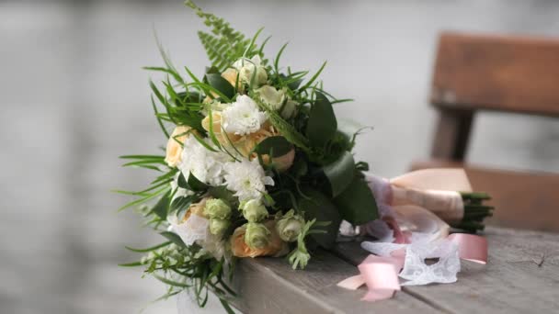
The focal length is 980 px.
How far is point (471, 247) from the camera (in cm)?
113.7
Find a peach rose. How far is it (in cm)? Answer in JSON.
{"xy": [266, 251], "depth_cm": 109.4}
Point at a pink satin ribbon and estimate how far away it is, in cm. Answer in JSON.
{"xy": [393, 266], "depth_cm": 104.8}
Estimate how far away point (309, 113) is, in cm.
112.3
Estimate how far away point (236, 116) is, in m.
1.072
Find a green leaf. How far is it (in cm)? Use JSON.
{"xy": [321, 214], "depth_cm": 110.5}
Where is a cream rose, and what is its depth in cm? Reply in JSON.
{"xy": [176, 145], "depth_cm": 113.3}
